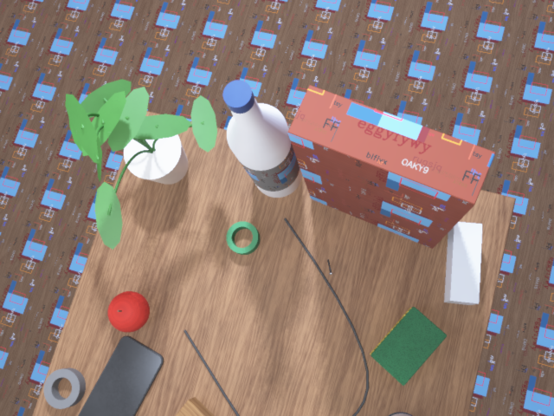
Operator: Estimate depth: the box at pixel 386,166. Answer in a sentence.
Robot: I'd say 530 millimetres.
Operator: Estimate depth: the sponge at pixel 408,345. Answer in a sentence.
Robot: I'd say 735 millimetres.
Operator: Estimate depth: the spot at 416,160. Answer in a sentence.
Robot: I'd say 528 millimetres.
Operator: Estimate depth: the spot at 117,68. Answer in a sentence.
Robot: I'd say 1971 millimetres.
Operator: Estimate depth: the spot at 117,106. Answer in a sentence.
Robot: I'd say 619 millimetres.
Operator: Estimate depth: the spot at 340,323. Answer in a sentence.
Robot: I'd say 792 millimetres.
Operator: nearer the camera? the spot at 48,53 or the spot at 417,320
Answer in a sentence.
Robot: I'd say the spot at 417,320.
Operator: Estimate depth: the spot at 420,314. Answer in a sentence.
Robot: It's roughly 742 millimetres from the lens.
